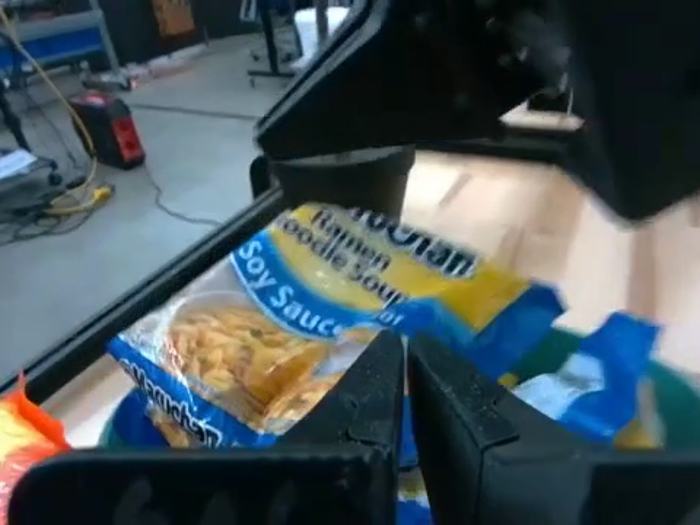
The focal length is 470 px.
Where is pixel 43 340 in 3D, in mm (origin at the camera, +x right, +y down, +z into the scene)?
(-1078, 274, 1671)

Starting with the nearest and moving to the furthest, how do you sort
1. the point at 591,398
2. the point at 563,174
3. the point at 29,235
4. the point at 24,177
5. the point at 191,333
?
the point at 591,398 → the point at 191,333 → the point at 563,174 → the point at 29,235 → the point at 24,177

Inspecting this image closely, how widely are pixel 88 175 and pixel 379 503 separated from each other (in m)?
3.268

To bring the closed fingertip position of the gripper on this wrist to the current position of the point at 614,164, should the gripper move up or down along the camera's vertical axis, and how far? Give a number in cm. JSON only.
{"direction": "up", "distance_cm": 3.8}

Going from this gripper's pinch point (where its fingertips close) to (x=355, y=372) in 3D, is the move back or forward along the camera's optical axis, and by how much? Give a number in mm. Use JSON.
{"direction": "back", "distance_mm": 28}

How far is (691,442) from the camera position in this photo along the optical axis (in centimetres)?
16.1

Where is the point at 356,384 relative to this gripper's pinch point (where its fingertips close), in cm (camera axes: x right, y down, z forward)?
(-1.2, 0.0, -3.3)

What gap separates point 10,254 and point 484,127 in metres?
2.623

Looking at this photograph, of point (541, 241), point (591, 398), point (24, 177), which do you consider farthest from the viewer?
point (24, 177)

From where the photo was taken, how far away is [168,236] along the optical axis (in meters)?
2.230

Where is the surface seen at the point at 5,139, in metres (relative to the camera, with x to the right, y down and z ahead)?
(-2.264, -0.809, 3.135)

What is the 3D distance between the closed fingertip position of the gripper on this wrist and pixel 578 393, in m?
0.059

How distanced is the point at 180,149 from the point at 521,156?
3.012 meters

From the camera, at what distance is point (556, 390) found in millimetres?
134

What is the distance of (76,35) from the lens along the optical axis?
13.423ft

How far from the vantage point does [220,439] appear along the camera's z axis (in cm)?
14.6

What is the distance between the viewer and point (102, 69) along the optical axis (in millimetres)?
4442

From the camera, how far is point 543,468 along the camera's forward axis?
42mm

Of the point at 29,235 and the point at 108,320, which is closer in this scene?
the point at 108,320

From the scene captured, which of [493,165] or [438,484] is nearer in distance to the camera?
[438,484]

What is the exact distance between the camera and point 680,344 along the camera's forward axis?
0.288 m

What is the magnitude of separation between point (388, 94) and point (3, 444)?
15.6cm

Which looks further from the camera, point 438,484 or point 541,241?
point 541,241

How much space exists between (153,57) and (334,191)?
5.356m

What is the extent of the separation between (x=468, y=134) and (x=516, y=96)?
0.021m

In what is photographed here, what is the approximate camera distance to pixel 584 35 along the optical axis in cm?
6.9

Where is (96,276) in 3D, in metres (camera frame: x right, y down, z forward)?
(-1.061, 0.058, 1.999)
